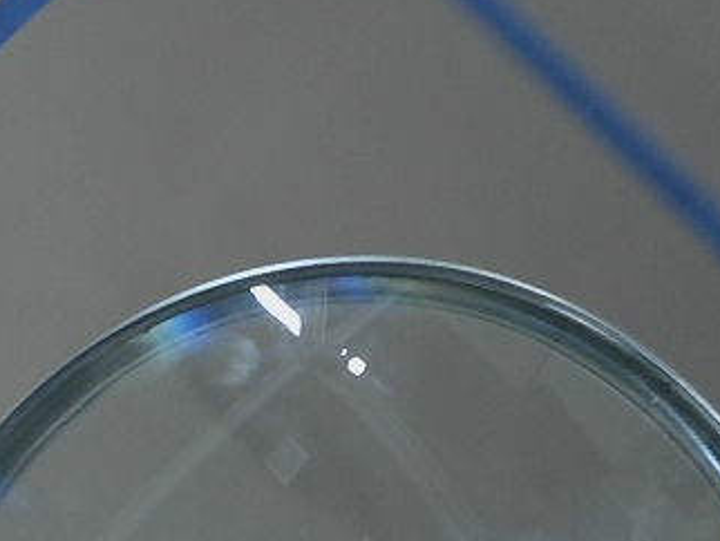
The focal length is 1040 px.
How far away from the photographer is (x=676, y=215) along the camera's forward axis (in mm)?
293

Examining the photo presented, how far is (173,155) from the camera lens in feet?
0.95

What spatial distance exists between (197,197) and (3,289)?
6.0 cm

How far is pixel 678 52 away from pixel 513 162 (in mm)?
56

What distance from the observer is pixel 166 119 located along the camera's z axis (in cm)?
28.9

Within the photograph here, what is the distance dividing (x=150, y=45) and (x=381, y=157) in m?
0.07

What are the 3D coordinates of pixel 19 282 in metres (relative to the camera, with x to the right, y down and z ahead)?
(-0.096, 0.003, 0.288)

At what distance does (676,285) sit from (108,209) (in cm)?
16.0

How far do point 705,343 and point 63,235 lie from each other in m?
0.18

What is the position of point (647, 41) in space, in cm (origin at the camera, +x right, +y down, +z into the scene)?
(8.1, -6.5, 29.3)

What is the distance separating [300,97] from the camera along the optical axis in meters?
0.29

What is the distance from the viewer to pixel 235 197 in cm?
29.0

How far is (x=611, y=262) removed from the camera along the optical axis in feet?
0.96

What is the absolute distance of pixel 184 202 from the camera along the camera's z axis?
289 mm

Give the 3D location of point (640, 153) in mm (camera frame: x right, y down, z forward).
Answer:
(78, -33, 293)

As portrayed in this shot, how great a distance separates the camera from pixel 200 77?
0.29 m

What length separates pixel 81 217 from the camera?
11.37 inches

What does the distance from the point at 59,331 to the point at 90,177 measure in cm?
4.4
